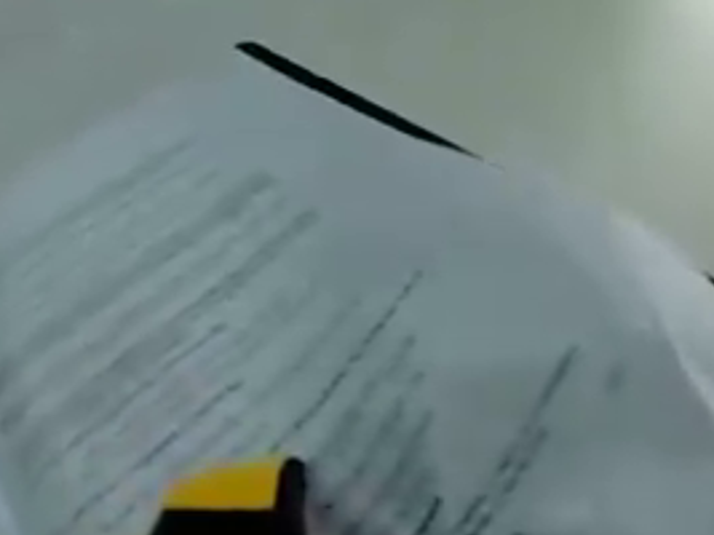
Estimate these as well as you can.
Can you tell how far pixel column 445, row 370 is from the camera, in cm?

around 14.1 cm

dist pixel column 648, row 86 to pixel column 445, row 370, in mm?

around 165 mm

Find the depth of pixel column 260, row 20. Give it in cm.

around 30.9 cm

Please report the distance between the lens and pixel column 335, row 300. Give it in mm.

around 163 mm

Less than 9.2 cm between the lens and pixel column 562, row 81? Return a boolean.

false

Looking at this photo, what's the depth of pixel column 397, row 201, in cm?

around 18.4 cm

